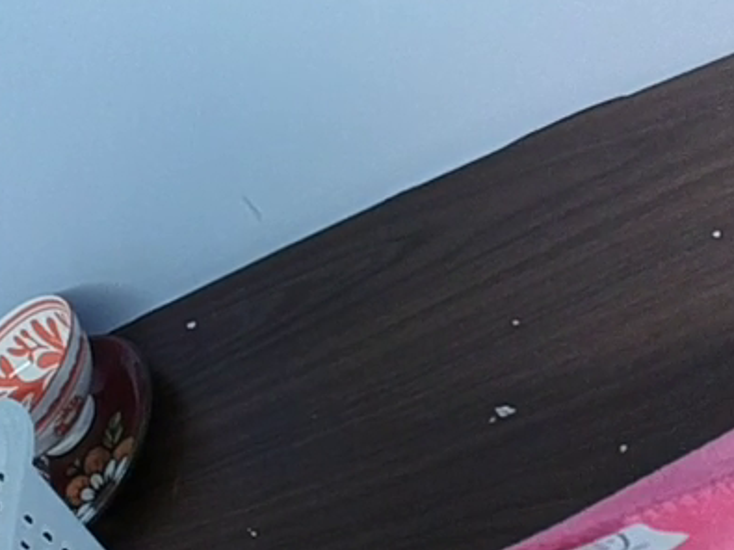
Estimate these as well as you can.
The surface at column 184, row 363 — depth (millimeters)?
365

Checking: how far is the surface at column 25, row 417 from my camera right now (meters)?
0.214

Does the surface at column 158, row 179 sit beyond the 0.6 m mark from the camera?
no

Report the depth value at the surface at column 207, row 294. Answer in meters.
0.403

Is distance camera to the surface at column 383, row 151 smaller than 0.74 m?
yes

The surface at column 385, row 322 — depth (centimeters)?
32.4

